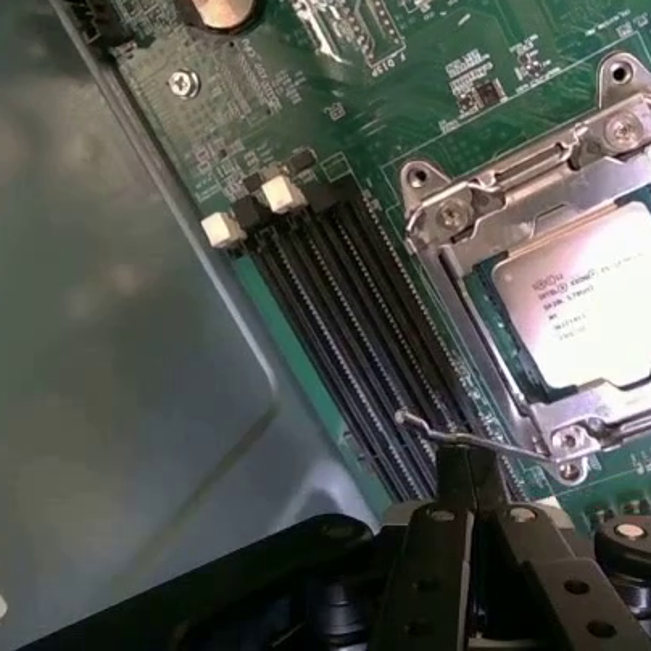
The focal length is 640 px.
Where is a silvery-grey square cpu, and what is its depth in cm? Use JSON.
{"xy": [600, 302], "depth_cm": 16.2}
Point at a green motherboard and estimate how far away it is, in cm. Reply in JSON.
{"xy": [387, 53], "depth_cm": 16.3}
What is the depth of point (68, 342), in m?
0.132
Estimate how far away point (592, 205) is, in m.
0.155
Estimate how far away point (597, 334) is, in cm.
16.4
